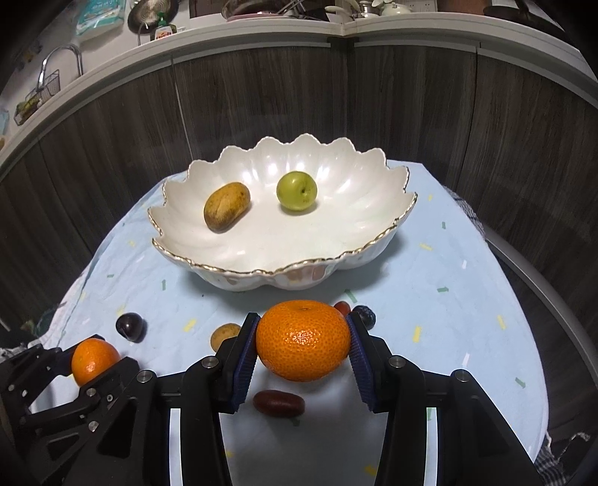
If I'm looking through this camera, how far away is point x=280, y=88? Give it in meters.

The camera is 0.455 m from point x=280, y=88.

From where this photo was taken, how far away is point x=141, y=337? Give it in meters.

Roughly 0.169 m.

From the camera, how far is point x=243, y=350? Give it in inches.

Close to 3.3 in.

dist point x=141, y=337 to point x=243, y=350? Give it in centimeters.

Straight line: 15.8 cm.

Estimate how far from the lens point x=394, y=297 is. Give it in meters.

0.190 m or so.

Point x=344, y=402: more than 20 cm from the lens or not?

No

